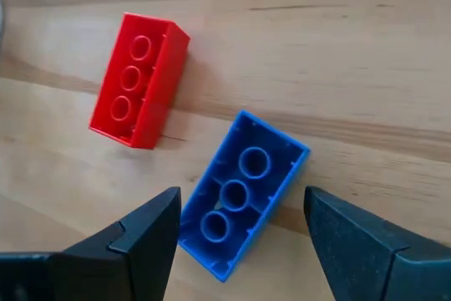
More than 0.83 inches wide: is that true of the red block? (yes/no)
Yes
